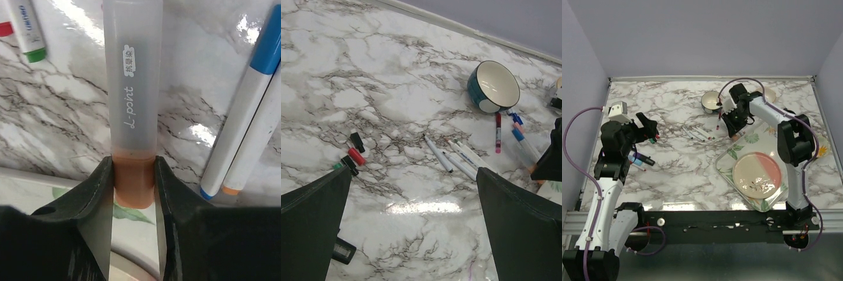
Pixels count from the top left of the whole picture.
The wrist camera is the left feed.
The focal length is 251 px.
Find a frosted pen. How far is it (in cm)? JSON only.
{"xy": [132, 71], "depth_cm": 10.4}
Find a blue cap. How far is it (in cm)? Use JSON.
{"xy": [277, 36], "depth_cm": 11.3}
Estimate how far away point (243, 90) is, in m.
0.133
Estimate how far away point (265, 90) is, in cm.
12.7
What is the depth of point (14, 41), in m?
0.149
